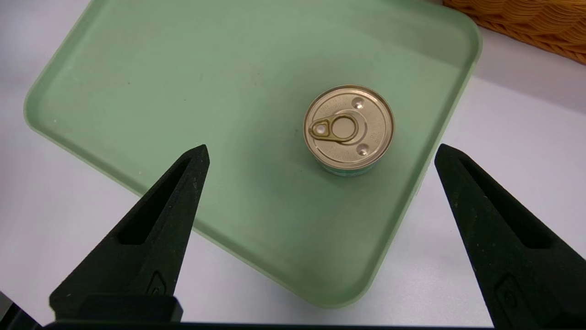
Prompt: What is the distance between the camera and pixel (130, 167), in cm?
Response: ~28.0 cm

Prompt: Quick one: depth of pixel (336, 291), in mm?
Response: ~228 mm

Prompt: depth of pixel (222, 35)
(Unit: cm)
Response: ~29.6 cm

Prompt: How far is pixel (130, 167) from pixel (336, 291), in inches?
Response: ~8.5 in

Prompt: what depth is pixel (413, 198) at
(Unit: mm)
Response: ~235 mm

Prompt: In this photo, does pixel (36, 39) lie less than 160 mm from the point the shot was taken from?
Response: no

